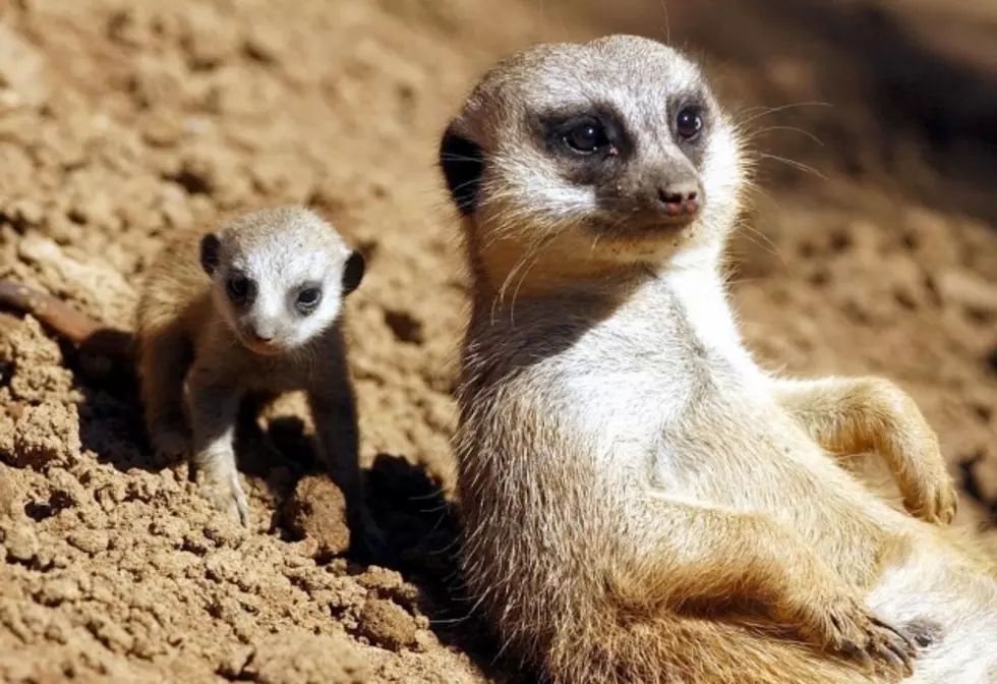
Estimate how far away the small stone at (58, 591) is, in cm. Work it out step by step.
Opposite edges: (36, 597), (77, 585)
Physical size ≈ 10.9 cm
Size in the image = √((77 - 36)² + (597 - 585)²) = 43 px
Focal length ≈ 1470 px
Distance = focal length × physical size / size in the image = 1470 × 10.9 / 43 = 372.6 cm
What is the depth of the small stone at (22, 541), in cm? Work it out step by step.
Opposite edges: (21, 524), (21, 562)
Physical size ≈ 10.0 cm
Size in the image = 562 - 524 = 38 px
Distance = focal length × physical size / size in the image = 1470 × 10.0 / 38 = 386.8 cm
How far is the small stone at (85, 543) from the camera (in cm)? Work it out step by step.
Opposite edges: (67, 540), (109, 543)
Physical size ≈ 11.6 cm
Size in the image = √((109 - 67)² + (543 - 540)²) = 42 px
Distance = focal length × physical size / size in the image = 1470 × 11.6 / 42 = 406.0 cm
